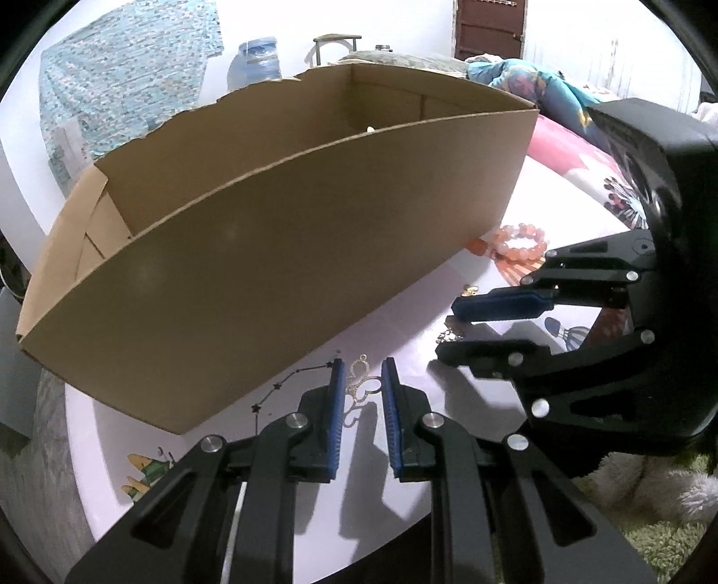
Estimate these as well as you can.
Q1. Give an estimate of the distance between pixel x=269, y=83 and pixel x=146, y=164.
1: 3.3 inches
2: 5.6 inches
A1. 2

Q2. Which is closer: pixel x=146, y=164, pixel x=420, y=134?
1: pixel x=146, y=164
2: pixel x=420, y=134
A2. 2

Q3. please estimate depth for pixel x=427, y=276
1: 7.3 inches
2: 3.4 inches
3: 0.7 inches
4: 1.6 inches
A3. 1

